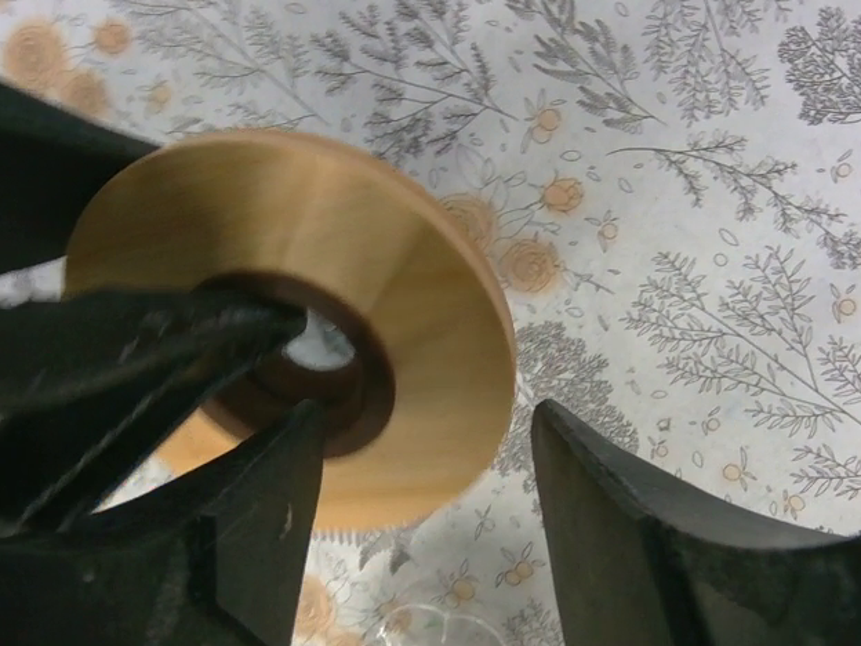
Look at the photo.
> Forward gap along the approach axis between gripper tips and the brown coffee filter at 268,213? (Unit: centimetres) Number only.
2.1
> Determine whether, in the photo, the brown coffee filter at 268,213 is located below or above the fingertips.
above
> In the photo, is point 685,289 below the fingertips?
no
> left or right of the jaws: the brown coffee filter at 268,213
left
